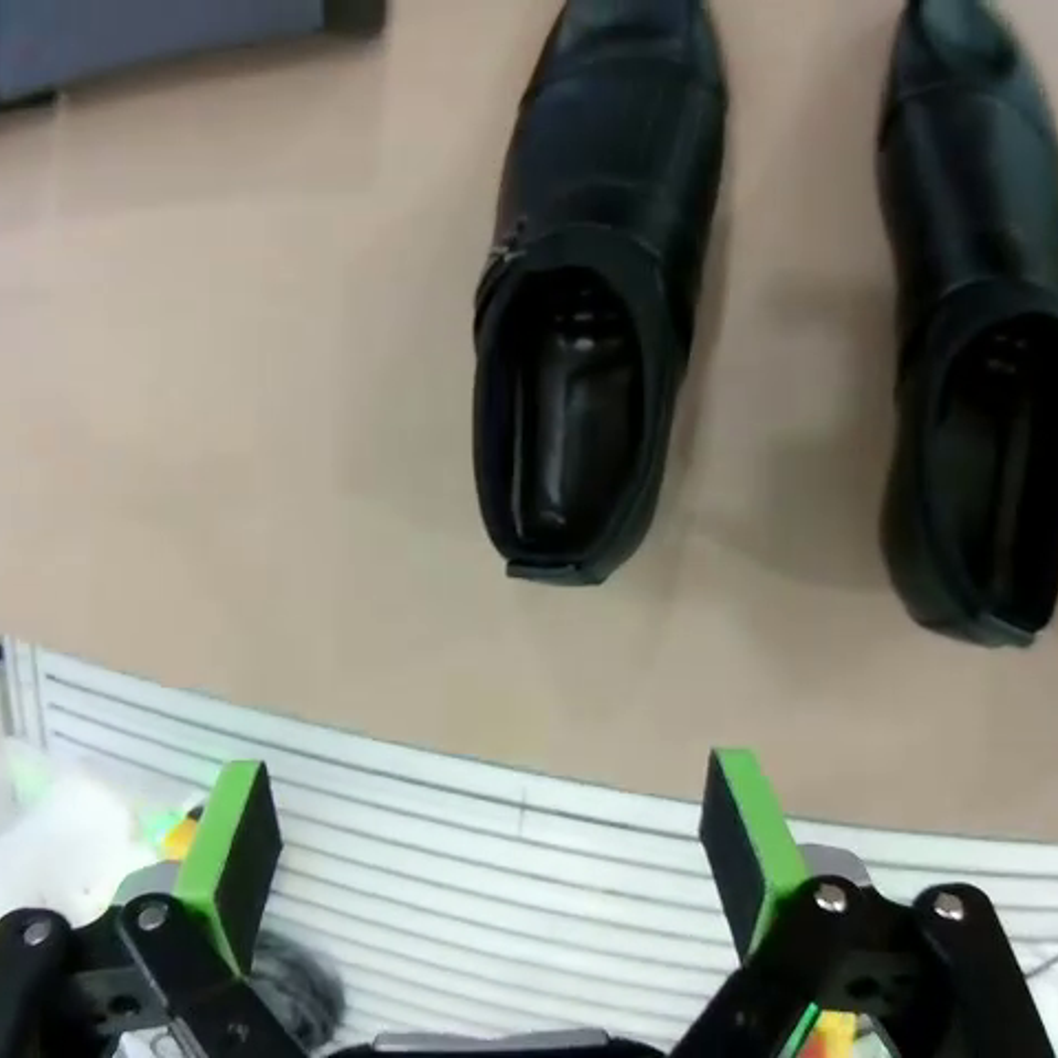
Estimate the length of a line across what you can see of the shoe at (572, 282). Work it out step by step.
Physical span ≈ 7.3 cm
Endpoints: (488, 268), (694, 304)
Span in the image = √((694 − 488)² + (304 − 268)²) = 209 px
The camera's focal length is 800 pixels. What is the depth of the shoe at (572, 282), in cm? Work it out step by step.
Distance = focal length × physical span ÷ span in the image = 800 × 7.3 ÷ 209 = 27.9 cm
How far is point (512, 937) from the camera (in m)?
0.588
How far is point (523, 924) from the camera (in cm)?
58.1
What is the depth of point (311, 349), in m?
0.379
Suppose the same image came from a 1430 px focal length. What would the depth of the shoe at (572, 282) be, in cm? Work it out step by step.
Distance = focal length × physical span ÷ span in the image = 1430 × 7.3 ÷ 209 = 49.9 cm
